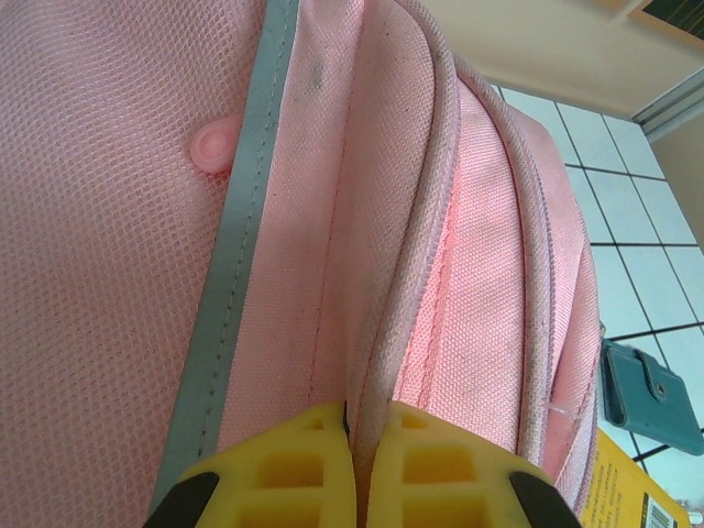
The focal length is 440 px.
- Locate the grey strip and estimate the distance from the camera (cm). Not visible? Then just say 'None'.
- (x=237, y=275), 11.0 centimetres
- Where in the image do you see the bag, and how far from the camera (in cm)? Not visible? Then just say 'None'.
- (x=110, y=275), 11.0 centimetres
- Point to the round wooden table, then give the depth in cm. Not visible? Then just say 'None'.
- None
